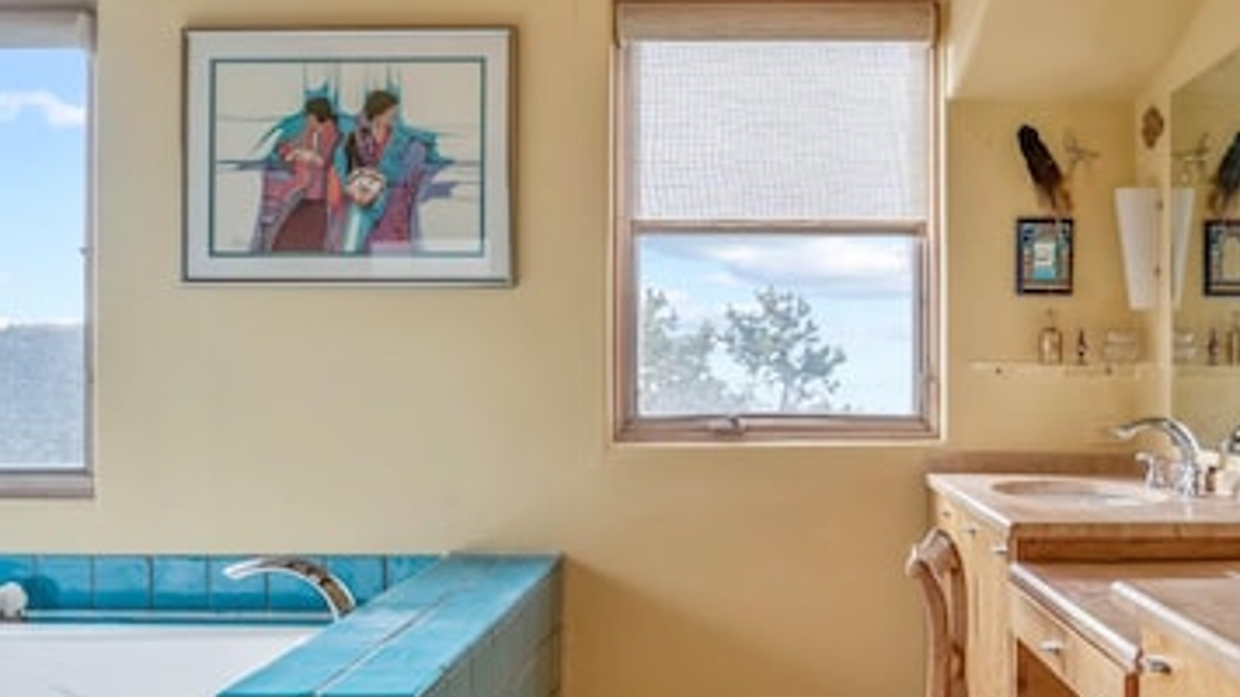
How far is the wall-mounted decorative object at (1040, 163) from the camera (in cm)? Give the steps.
Edges: (1021, 124), (1066, 213)
Actual span ~ 26.7 cm
Apparent span = sqrt((1066 - 1021)**2 + (213 - 124)**2) = 100 px
Focal length ~ 1020 px
Distance from the camera = focal length * actual span / apparent span = 1020 * 26.7 / 100 = 272.3 cm
